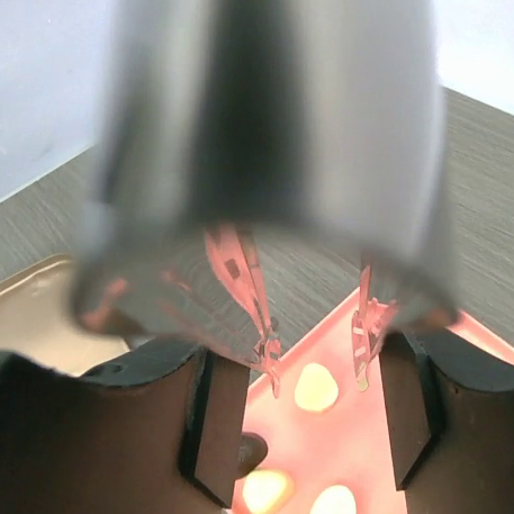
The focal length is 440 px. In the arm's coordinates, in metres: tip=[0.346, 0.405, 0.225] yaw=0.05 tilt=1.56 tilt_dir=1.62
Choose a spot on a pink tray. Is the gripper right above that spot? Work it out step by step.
Pink tray: pixel (327, 449)
Where the gripper would land: (339, 454)
Offset right in the picture ≈ -0.009 m
Offset up in the picture ≈ 0.003 m
Picture right, in the arm's axes = (cos(yaw), sin(yaw)) = (cos(0.05), sin(0.05)) = (0.999, 0.050)
Picture up, in the arm's axes = (-sin(yaw), cos(yaw)) = (-0.050, 0.999)
Move = offset right · picture right + offset up · picture up = -0.009 · (0.999, 0.050) + 0.003 · (-0.050, 0.999) = (-0.009, 0.003) m
Goal = tip + move = (0.346, 0.405) + (-0.009, 0.003) = (0.337, 0.408) m
Distance to move = √((-0.009)² + 0.003²) = 0.009 m
Lined up (within 0.02 m)? 0.009 < 0.02, so yes
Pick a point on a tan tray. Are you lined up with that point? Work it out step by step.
Tan tray: pixel (18, 316)
Where the gripper would land: (339, 454)
Offset right in the picture ≈ -0.286 m
Offset up in the picture ≈ 0.114 m
Picture right, in the arm's axes = (cos(yaw), sin(yaw)) = (cos(0.05), sin(0.05)) = (0.999, 0.050)
Picture up, in the arm's axes = (-sin(yaw), cos(yaw)) = (-0.050, 0.999)
Move = offset right · picture right + offset up · picture up = -0.286 · (0.999, 0.050) + 0.114 · (-0.050, 0.999) = (-0.291, 0.100) m
Goal = tip + move = (0.346, 0.405) + (-0.291, 0.100) = (0.055, 0.505) m
Distance to move = √((-0.291)² + 0.100²) = 0.308 m
Lined up (within 0.02 m)? 0.308 ≥ 0.02, so no
